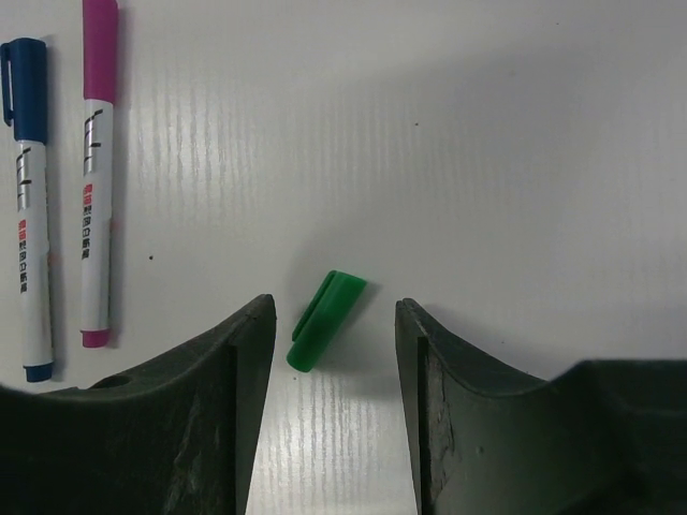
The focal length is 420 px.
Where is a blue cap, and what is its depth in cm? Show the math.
Location: (23, 56)
Edges: (23, 38), (23, 140)
Size in the image = 140 − 38 = 102 px
Real size ≈ 4.0 cm
Distance from the camera = focal length × real size / size in the image = 420 × 4.0 / 102 = 16.5 cm
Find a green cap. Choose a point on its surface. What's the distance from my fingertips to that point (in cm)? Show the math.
Where the fingertips would meet: at (342, 302), depth ≈ 14.9 cm
Green cap: at (335, 299), depth ≈ 15.3 cm
Forward = object depth − fingertip depth = 15.3 − 14.9 = 0.4 cm
Right of the fingertips ≈ -0.3 cm
Down from the fingertips ≈ 0.0 cm
Distance = √(forward² + right² + down²) = √(0.4² + (-0.3)² + 0.0²) = 0.5 cm
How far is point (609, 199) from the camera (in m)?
0.15
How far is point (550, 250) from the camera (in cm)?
14.9
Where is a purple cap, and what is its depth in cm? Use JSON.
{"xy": [101, 38], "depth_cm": 16.4}
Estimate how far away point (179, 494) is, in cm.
7.3
